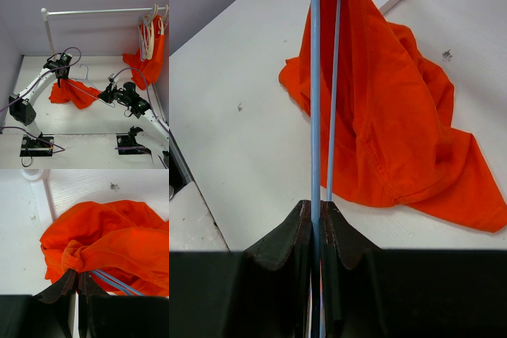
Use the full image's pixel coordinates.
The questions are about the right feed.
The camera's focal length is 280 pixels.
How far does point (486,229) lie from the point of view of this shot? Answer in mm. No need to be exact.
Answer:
324 mm
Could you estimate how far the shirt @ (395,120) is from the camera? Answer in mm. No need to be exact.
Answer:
354 mm
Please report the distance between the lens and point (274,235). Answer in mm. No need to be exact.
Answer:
93 mm
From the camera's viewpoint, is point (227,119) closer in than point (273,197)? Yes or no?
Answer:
no
